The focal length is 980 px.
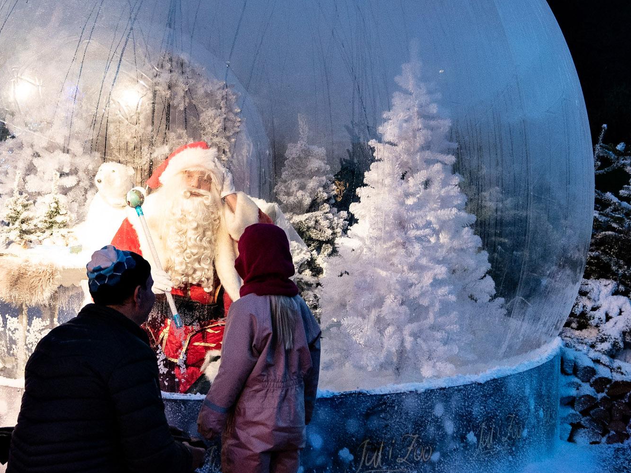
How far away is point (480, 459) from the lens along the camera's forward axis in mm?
5653

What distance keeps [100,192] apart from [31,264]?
54 centimetres

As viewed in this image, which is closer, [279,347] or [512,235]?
[279,347]

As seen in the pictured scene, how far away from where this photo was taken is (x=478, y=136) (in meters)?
5.33

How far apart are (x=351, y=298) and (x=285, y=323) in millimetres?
874

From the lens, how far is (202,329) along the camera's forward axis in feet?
16.6

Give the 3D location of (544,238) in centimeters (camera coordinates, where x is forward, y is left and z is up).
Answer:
(577, -129, 0)

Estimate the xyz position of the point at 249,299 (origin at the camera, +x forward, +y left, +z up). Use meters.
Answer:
(4.26, 0.29, -0.27)

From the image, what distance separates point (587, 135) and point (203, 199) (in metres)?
2.81

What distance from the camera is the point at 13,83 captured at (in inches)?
189

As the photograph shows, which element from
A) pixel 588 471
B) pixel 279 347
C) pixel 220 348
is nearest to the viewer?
pixel 279 347

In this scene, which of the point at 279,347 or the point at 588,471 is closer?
the point at 279,347

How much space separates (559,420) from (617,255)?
1.91 m

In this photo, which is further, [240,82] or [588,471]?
[588,471]

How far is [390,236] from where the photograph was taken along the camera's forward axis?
5063 mm

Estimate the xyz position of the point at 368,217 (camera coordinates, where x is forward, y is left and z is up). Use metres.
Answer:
(4.99, -0.26, 0.10)

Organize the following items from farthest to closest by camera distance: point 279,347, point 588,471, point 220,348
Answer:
point 588,471
point 220,348
point 279,347

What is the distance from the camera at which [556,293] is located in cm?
613

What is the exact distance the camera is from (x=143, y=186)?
4701 millimetres

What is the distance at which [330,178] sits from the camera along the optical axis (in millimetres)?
4846

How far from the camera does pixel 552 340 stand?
6498 mm

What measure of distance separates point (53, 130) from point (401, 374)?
7.28 feet

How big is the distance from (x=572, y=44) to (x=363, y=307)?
25.2 m
